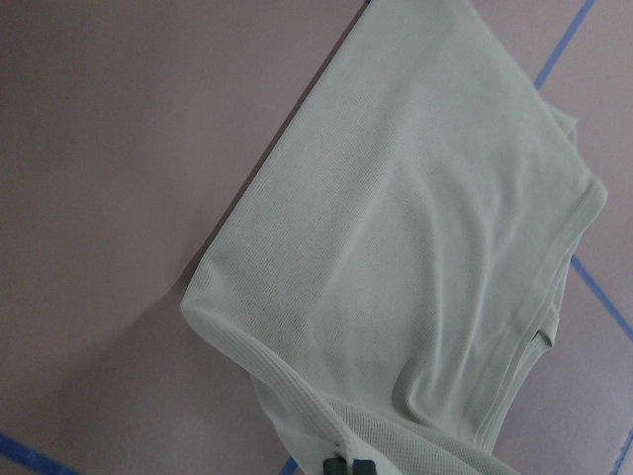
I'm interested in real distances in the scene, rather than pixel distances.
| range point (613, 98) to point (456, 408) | 387 mm |
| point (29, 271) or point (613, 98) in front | point (29, 271) |
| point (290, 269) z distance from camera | 348 mm |
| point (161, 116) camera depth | 304 mm |
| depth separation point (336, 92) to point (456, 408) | 68 mm |
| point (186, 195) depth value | 313 mm |
